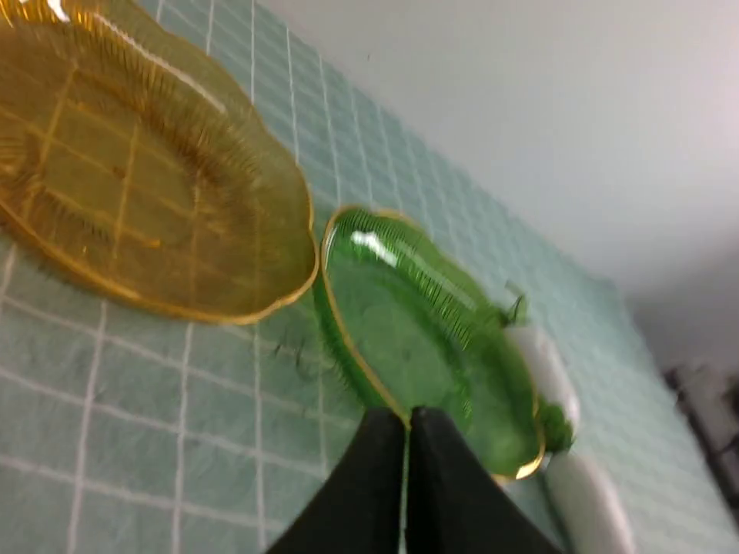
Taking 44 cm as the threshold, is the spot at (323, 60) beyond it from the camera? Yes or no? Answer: yes
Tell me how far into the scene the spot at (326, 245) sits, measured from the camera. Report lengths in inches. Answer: 18.3 in
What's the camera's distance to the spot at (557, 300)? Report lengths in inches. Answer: 36.1 in
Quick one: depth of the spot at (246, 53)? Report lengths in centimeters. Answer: 62.7 cm
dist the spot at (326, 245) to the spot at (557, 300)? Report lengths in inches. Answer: 21.1 in
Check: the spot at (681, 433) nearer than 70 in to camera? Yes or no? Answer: yes
